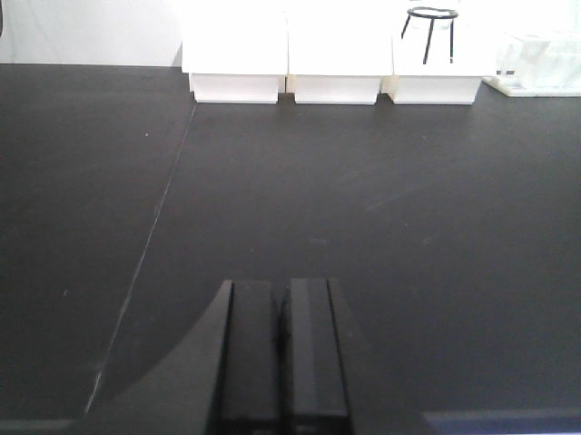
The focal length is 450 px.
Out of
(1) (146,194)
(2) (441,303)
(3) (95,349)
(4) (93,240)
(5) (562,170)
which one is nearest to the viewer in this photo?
(3) (95,349)

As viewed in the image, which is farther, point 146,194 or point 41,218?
point 146,194

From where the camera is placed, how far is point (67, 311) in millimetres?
320

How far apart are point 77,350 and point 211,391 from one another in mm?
258

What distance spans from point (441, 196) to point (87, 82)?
610 millimetres

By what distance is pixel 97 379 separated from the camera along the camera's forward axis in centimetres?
27.3

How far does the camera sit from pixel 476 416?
25.9 centimetres

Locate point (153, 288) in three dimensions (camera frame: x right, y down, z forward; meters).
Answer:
(-0.095, 0.070, 0.342)

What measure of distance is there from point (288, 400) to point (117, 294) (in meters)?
0.29

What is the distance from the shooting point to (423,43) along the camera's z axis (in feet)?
2.34

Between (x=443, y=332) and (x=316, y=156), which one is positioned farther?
(x=316, y=156)

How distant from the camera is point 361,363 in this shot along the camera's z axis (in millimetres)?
83

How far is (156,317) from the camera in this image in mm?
317

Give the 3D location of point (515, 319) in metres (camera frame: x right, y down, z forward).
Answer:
(0.170, 0.088, 0.324)

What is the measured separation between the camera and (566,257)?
38.7cm

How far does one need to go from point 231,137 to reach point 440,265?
32.3 cm

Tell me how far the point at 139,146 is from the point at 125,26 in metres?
0.39

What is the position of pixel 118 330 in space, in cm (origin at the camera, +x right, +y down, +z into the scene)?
(-10.8, 9.1, 30.6)

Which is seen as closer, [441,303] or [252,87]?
[441,303]

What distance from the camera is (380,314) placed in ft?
1.06

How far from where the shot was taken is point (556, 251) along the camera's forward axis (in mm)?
395

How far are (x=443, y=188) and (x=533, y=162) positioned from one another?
0.15 metres

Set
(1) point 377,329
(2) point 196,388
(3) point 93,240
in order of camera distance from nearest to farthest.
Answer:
(2) point 196,388, (1) point 377,329, (3) point 93,240
